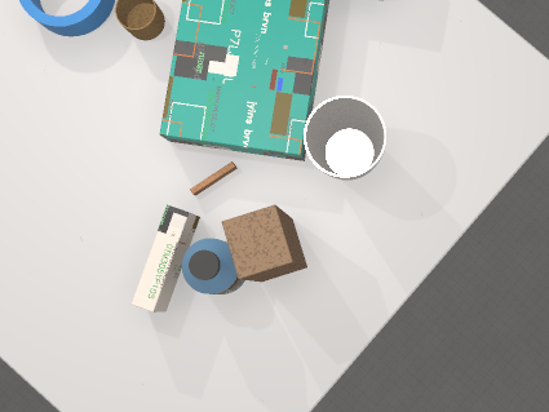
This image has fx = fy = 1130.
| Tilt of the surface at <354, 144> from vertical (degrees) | 90 |
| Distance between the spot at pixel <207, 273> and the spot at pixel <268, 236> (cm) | 10.1 |
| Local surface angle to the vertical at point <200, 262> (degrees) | 90 |
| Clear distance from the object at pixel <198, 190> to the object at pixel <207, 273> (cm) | 5.8 |
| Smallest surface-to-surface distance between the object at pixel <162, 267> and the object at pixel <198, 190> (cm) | 2.1 |
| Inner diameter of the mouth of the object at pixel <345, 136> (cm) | 7.9 |
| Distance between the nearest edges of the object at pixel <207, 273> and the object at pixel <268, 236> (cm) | 0.9 |
